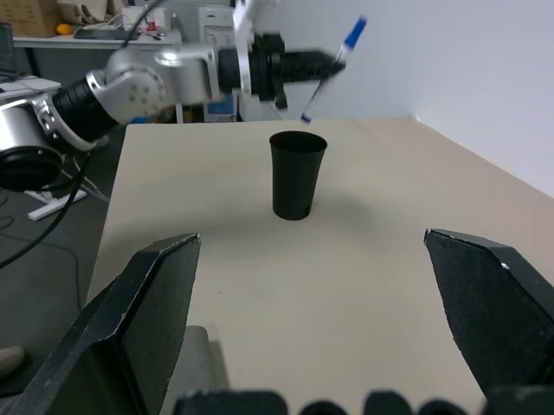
I'd like to know which is nearer the camera: the spot at <154, 233> or the spot at <485, 254>.
The spot at <485, 254>.
I need the actual distance from the spot at <213, 237> to the spot at <138, 92>, not the on-screen one.
20.6 centimetres.
What's the camera's distance to the spot at <73, 112>?
32.8 centimetres.
How far back from the lens is the spot at <16, 100>?
32.8 centimetres.
I'd like to know the distance between the spot at <154, 233> and the spot at <16, 100>.
21.1 centimetres.
